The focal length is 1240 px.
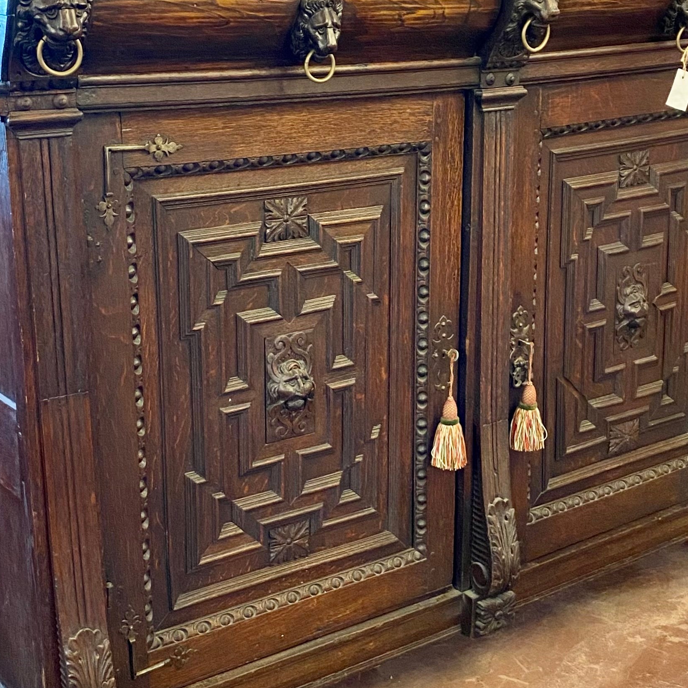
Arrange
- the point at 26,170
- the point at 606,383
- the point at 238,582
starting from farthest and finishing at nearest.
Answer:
the point at 606,383 > the point at 238,582 > the point at 26,170

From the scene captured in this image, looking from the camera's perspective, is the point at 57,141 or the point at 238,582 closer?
the point at 57,141

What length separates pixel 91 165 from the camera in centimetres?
153

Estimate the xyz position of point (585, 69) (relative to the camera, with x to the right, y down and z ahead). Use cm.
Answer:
(38, -43, 196)

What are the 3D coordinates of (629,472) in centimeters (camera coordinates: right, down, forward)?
(52, 24, 228)

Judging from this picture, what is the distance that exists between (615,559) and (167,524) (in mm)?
949

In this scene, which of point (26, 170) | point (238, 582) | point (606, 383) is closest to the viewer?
point (26, 170)

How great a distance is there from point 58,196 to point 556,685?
1.23 metres

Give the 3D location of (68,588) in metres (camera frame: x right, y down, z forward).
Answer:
(-0.36, 0.32, 1.62)

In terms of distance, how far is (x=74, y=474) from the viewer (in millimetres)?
1592

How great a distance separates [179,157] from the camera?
1596mm

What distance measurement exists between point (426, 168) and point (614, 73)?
40 cm

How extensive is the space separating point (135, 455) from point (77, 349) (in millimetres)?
191

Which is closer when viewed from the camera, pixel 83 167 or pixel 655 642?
pixel 83 167

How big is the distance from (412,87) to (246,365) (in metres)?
0.46

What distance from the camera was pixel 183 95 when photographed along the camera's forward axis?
157 centimetres

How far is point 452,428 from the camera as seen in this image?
6.39 ft

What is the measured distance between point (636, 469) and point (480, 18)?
937 millimetres

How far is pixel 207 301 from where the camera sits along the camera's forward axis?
5.54ft

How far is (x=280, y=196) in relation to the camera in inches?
67.5

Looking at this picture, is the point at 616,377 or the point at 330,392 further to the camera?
the point at 616,377

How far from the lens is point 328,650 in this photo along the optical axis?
1.93m

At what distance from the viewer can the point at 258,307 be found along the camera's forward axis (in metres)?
1.74
